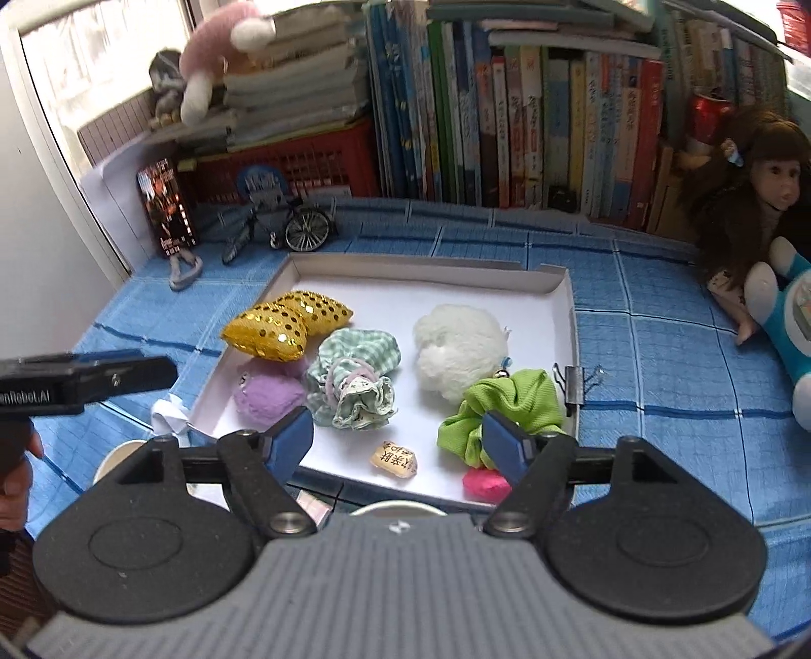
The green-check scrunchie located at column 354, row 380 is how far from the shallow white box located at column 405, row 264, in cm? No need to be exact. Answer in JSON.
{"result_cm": 17}

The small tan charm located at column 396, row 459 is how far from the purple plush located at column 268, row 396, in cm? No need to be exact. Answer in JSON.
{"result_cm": 11}

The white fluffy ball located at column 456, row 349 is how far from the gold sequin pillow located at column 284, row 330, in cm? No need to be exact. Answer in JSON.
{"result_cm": 14}

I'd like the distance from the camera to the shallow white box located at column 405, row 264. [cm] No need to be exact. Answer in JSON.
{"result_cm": 39}

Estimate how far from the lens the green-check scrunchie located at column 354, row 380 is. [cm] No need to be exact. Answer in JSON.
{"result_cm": 26}

